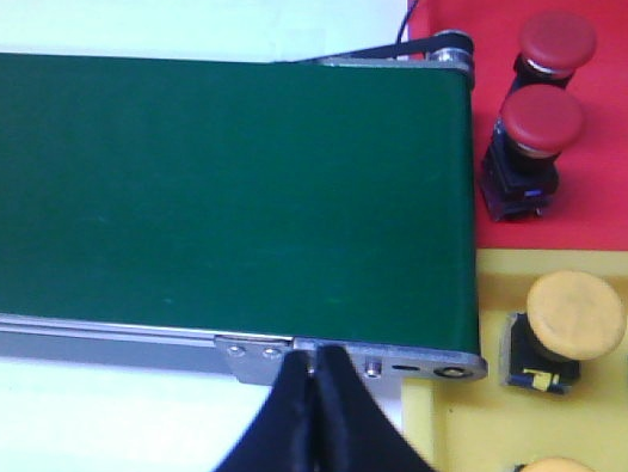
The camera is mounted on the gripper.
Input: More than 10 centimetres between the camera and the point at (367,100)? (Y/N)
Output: Y
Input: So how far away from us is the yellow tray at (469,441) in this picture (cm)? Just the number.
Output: 28.8
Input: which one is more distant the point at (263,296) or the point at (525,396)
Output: point at (525,396)
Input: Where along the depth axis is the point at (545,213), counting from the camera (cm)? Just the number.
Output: 33.9
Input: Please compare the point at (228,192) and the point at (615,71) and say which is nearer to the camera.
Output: point at (228,192)
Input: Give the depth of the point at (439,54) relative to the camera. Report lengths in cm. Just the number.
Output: 31.3
